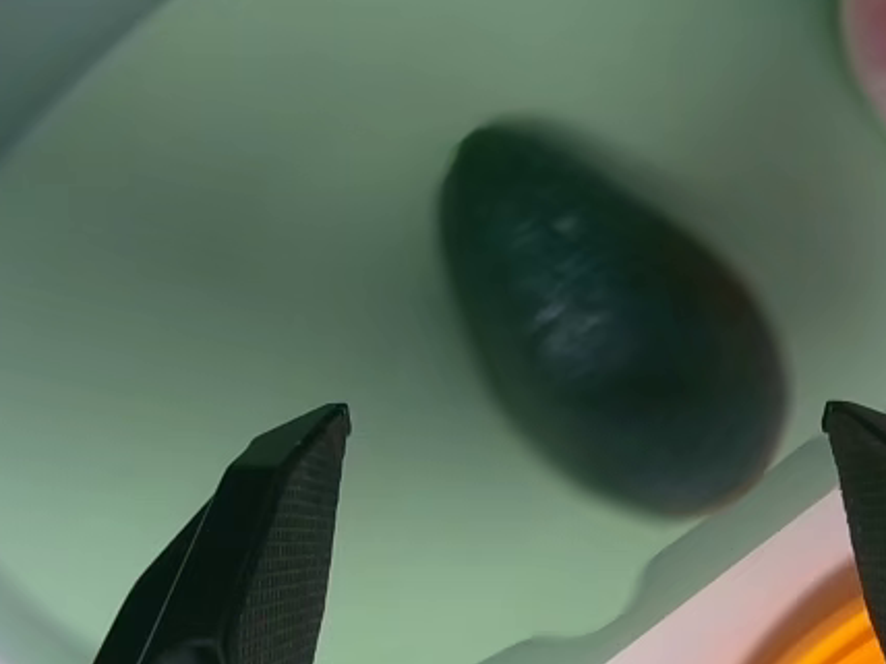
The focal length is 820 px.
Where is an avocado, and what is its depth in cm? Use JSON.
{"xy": [613, 344], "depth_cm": 17.4}
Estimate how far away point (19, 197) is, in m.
0.15
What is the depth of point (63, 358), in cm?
15.9
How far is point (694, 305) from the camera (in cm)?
18.0
